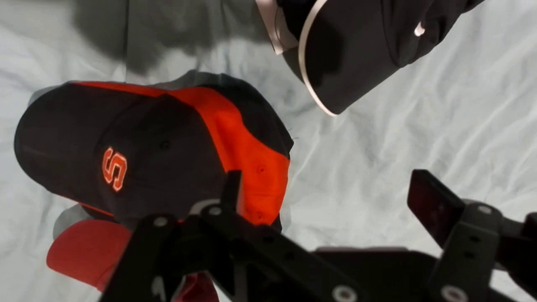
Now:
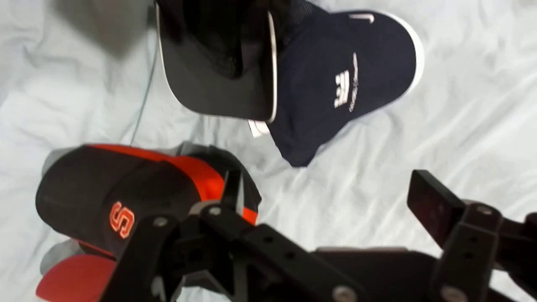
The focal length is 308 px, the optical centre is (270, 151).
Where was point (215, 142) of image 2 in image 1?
[227, 69]
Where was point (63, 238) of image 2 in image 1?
[68, 201]
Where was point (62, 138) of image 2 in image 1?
[40, 75]
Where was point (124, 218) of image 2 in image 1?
[116, 166]
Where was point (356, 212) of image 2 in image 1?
[415, 156]
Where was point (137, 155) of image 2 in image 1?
[132, 92]
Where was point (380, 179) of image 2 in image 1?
[447, 110]
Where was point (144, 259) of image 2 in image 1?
on the gripper
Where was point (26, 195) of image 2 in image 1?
hidden
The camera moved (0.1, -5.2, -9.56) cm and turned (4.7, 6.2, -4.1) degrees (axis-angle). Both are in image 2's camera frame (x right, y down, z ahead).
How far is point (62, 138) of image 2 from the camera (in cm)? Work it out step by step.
Same point in image 1: (40, 75)
Lens distortion: small
Corrected for the turn = (40, 75) rotated by (-4.7, -6.2, 4.1) degrees = (-5, 77)
Shift in x = -5 - 62 = -67 px
Pixels from centre = -5 - 270 = -275 px
Depth = (focal length * move right - pixels from centre * move ahead) / shift = (308 * 0.1 - (-275) * (-9.56)) / (-67) = (30.8 - 2629) / (-67) = -2598.2 / (-67) = 38.8 cm
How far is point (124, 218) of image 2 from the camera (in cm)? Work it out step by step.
Same point in image 1: (116, 166)
Lens distortion: small
Corrected for the turn = (116, 166) rotated by (-4.7, -6.2, 4.1) degrees = (69, 180)
Shift in x = 69 - 124 = -55 px
Pixels from centre = 69 - 270 = -201 px
Depth = (focal length * move right - pixels from centre * move ahead) / shift = (308 * 0.1 - (-201) * (-9.56)) / (-55) = (30.8 - 1921.56) / (-55) = -1890.76 / (-55) = 34.4 cm
